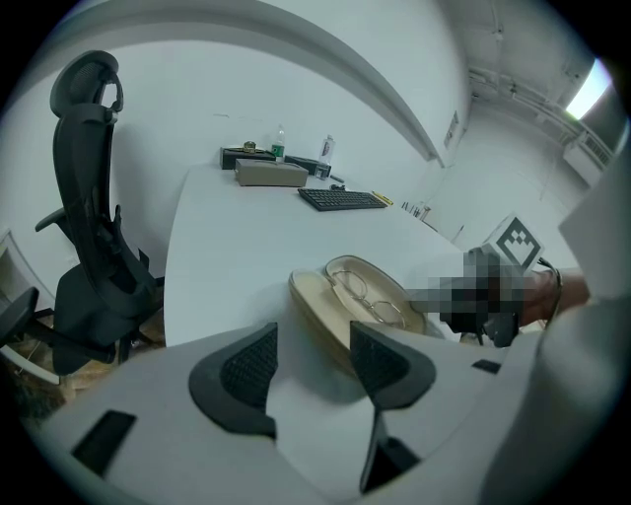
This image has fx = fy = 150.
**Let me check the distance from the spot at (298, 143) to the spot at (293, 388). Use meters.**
Approx. 0.990 meters.

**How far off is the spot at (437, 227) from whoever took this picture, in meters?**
Approx. 2.377 meters.

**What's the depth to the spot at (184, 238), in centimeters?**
Approx. 20.1 centimeters.

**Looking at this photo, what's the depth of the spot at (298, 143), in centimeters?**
Approx. 74.5 centimeters.

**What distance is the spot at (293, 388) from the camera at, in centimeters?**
Approx. 10.4 centimeters.

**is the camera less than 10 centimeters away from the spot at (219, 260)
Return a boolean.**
False

